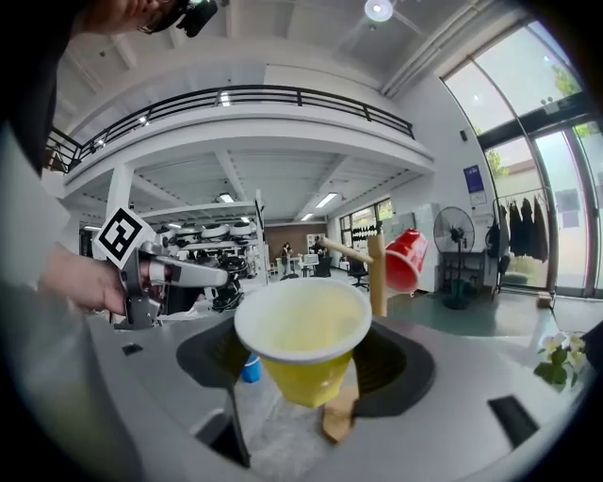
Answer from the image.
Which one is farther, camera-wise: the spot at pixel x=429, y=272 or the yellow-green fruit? This image doesn't seem to have a yellow-green fruit in it.
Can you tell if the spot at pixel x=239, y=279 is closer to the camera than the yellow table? This photo doesn't show any yellow table.
What's the depth of the spot at pixel x=268, y=161 in this frame? 7.6 feet
Any idea how far the spot at pixel x=386, y=200 is from the spot at pixel x=385, y=203? 0.4 feet
